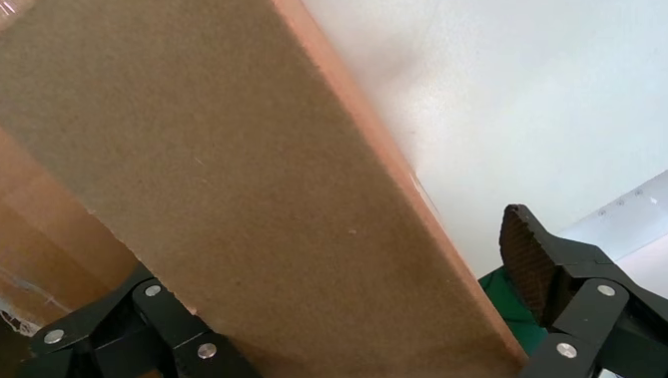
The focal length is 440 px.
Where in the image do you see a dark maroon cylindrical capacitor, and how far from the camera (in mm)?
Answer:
There isn't a dark maroon cylindrical capacitor in this view.
